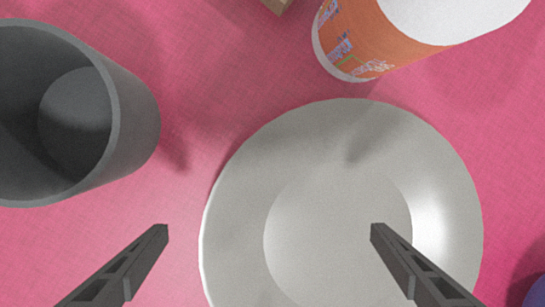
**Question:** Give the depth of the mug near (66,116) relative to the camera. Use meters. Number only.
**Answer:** 0.19

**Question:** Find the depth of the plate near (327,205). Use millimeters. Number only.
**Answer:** 217

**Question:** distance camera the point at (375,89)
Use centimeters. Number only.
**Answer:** 22

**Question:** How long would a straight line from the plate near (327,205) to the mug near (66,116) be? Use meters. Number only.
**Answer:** 0.17

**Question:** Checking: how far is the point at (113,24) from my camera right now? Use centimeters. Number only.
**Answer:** 20

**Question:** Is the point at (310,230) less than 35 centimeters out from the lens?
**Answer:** Yes.

